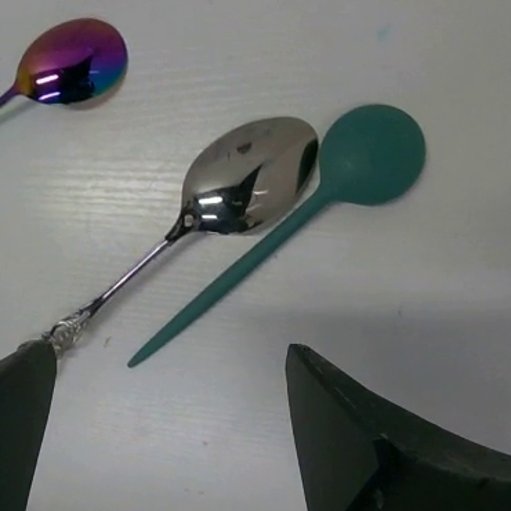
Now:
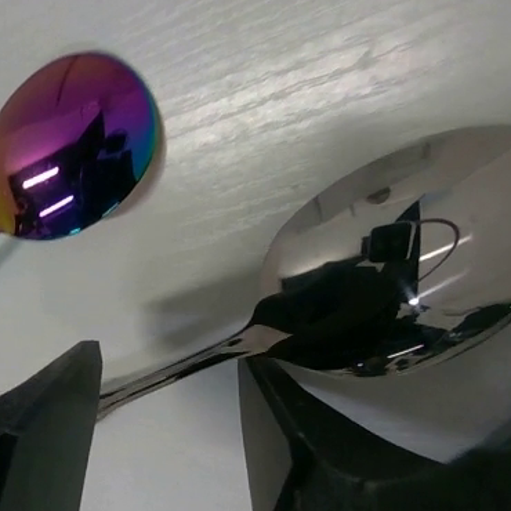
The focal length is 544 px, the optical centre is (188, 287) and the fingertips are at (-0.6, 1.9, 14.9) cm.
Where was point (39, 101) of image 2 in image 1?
[63, 37]
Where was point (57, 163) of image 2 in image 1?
[59, 73]
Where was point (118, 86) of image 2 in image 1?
[107, 45]
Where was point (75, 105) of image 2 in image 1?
[82, 46]
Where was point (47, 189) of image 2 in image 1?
[48, 86]
